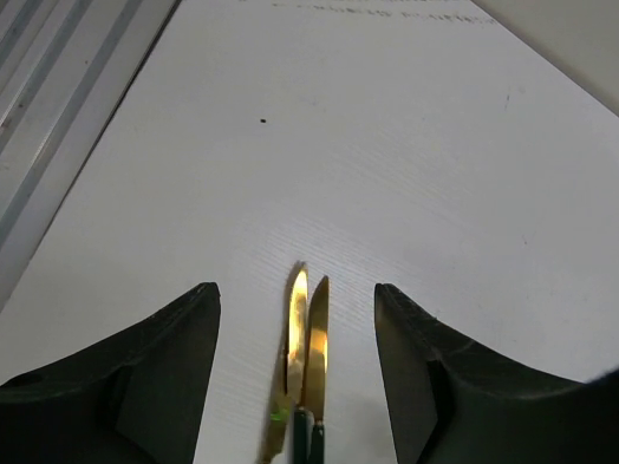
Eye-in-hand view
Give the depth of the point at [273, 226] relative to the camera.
~36.6 centimeters
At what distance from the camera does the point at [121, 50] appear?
~35.0 centimeters
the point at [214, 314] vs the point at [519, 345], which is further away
the point at [519, 345]
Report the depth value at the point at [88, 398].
~6.4 centimeters
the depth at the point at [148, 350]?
~9.0 centimeters
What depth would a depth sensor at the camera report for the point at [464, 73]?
~43.4 centimeters
